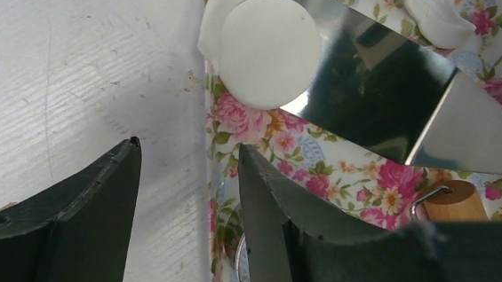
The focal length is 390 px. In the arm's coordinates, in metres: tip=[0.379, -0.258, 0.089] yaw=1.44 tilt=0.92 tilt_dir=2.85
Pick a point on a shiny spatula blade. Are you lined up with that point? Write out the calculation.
Shiny spatula blade: pixel (458, 124)
Spot straight below the gripper: (164, 138)
Error right in the picture: about 0.170 m
Error up in the picture: about 0.010 m
Picture right, in the arm's axes = (cos(yaw), sin(yaw)) = (cos(1.44), sin(1.44)) = (0.130, 0.991)
Picture up, in the arm's axes = (-sin(yaw), cos(yaw)) = (-0.991, 0.130)
Move = error right * picture right + error up * picture up = 0.170 * (0.130, 0.991) + 0.010 * (-0.991, 0.130) = (0.012, 0.170) m
Target = tip + move = (0.379, -0.258) + (0.012, 0.170) = (0.391, -0.088) m
Distance to move = sqrt(0.012^2 + 0.170^2) = 0.170 m
Lined up (within 0.02 m)? 0.170 >= 0.02, so no
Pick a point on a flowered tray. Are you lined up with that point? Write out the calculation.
Flowered tray: pixel (370, 185)
Spot straight below the gripper: (164, 138)
Error right in the picture: about 0.133 m
Error up in the picture: about -0.030 m
Picture right, in the arm's axes = (cos(yaw), sin(yaw)) = (cos(1.44), sin(1.44)) = (0.130, 0.991)
Picture up, in the arm's axes = (-sin(yaw), cos(yaw)) = (-0.991, 0.130)
Move = error right * picture right + error up * picture up = 0.133 * (0.130, 0.991) + (-0.030) * (-0.991, 0.130) = (0.047, 0.128) m
Target = tip + move = (0.379, -0.258) + (0.047, 0.128) = (0.426, -0.130) m
Distance to move = sqrt(0.047^2 + 0.128^2) = 0.136 m
Lined up (within 0.02 m)? 0.136 >= 0.02, so no
